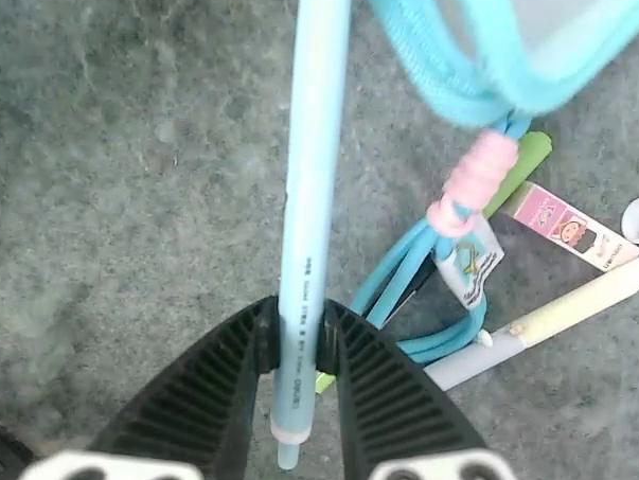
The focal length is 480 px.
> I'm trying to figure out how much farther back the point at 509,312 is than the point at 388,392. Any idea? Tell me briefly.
11.7 centimetres more distance.
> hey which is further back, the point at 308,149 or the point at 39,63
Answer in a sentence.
The point at 39,63 is further away.
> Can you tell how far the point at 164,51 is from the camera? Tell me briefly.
Depth: 17.6 centimetres.
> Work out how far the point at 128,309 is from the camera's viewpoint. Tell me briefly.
Maybe 19.3 centimetres.
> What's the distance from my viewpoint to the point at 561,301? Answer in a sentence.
The point at 561,301 sits about 20.1 centimetres away.
